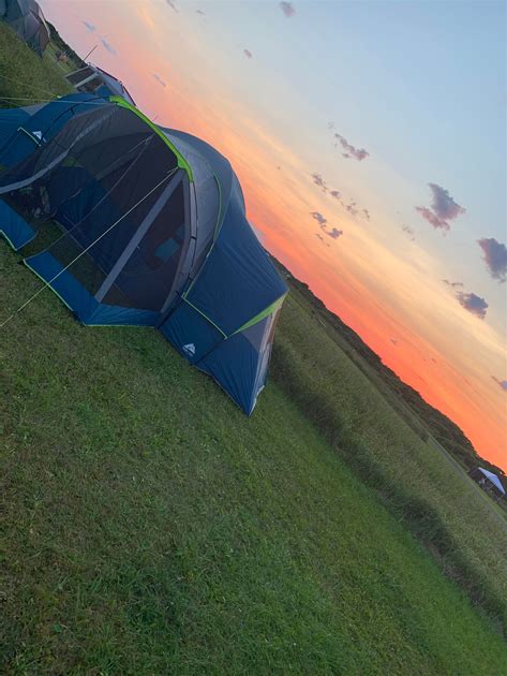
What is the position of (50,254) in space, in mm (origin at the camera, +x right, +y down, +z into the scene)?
(-3443, -1412, 8027)

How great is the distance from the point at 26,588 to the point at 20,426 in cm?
179

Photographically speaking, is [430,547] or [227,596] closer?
[227,596]

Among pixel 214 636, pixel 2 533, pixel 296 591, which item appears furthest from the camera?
pixel 296 591

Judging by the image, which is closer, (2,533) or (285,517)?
(2,533)

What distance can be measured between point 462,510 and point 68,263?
16.2 meters

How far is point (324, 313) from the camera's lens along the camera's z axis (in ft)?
173

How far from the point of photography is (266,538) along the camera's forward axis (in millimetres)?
7336

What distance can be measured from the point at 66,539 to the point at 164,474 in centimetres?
212

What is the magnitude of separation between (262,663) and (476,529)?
14133 millimetres

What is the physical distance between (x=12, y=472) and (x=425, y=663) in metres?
7.82

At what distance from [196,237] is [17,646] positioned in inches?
282

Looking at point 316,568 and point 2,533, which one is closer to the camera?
point 2,533

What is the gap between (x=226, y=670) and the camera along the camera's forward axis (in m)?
4.72

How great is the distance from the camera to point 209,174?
31.8 ft

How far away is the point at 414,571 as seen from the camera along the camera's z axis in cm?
1118

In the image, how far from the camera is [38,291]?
7.59m

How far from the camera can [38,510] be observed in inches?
173

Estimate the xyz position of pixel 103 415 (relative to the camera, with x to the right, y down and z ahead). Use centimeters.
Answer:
(-203, 105, 639)

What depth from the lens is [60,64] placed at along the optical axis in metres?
28.7

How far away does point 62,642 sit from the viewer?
3.68 m

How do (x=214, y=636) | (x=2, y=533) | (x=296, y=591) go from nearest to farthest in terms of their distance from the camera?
(x=2, y=533) < (x=214, y=636) < (x=296, y=591)

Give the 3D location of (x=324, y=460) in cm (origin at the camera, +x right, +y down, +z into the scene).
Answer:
(187, 325, 1252)
